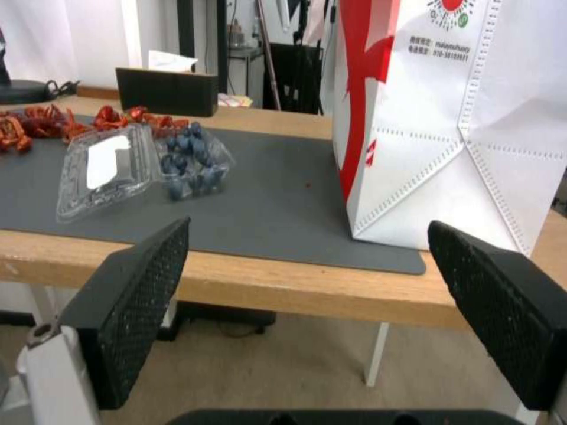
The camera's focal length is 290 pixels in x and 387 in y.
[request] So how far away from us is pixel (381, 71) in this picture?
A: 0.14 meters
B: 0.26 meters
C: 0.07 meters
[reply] B
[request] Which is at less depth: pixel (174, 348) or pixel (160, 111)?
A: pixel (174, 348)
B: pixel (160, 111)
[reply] B
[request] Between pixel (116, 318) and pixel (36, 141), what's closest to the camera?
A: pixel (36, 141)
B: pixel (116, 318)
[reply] B
